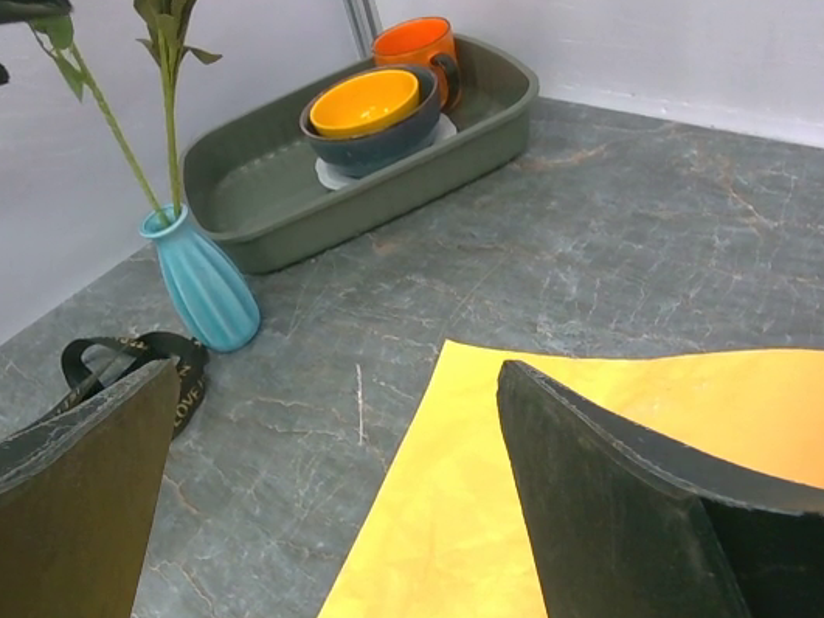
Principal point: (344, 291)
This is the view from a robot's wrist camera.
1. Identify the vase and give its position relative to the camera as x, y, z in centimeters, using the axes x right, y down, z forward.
(-10.2, 0.4, 46.4)
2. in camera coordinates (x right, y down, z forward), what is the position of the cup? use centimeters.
(8.3, -27.1, 65.5)
